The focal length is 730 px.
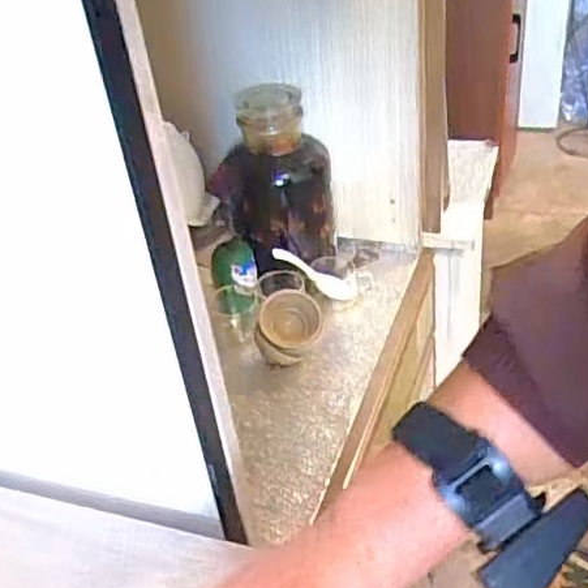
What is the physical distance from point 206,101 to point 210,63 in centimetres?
9.9

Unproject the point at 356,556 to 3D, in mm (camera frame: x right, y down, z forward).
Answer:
(30, 126, 355)

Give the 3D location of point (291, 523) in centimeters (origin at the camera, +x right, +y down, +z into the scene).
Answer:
(-0.2, 22.4, 72.4)

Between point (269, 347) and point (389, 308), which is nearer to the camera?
point (269, 347)

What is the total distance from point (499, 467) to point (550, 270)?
100mm

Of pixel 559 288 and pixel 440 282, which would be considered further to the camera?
pixel 440 282

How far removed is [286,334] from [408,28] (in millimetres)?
655

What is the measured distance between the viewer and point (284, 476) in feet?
2.54

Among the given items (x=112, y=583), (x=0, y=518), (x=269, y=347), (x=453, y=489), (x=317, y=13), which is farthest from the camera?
(x=317, y=13)

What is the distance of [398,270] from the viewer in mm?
1057

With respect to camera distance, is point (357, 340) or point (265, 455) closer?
point (265, 455)

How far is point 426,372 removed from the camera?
1.13 metres

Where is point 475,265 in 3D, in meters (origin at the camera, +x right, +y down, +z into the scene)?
(0.287, -0.045, 1.149)

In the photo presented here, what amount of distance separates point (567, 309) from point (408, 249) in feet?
2.47

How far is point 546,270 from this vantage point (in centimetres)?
36.4

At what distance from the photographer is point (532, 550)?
36.7 cm

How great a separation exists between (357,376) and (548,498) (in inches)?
20.23

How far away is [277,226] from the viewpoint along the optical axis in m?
0.99

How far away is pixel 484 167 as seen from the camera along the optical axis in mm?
1409

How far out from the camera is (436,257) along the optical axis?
3.648 feet

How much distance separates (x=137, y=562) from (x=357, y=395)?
40.7 cm

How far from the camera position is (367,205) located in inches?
48.82

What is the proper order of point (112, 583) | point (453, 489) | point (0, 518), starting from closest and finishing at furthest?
1. point (453, 489)
2. point (112, 583)
3. point (0, 518)
